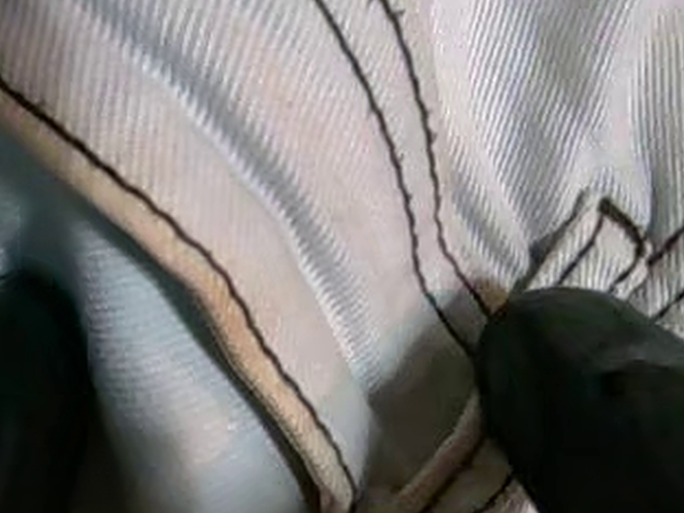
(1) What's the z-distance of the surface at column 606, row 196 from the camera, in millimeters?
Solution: 108 mm
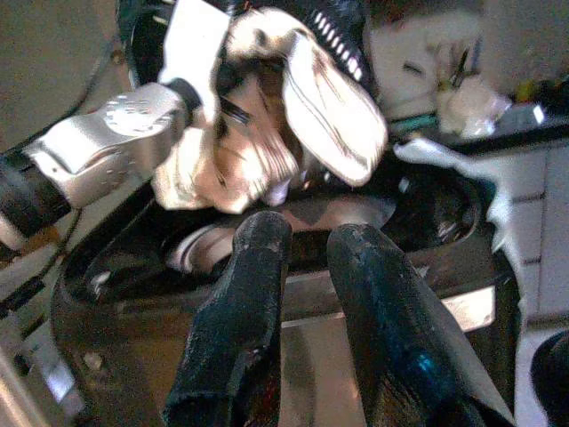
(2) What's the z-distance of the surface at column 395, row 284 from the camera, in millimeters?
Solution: 70 mm
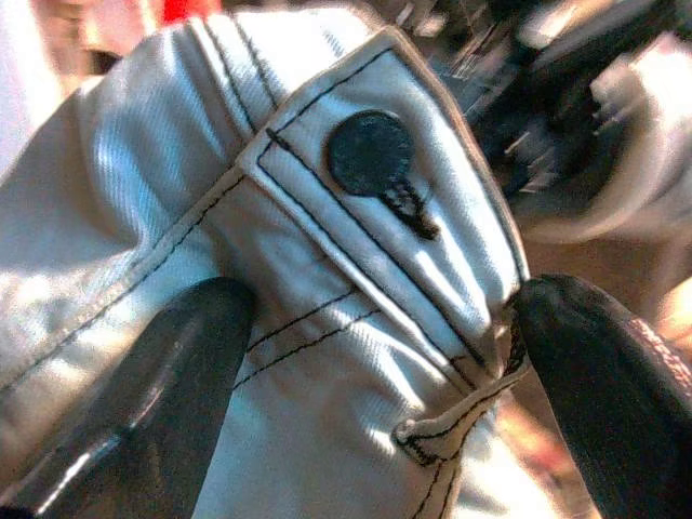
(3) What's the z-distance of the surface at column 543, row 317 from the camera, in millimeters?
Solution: 87 mm
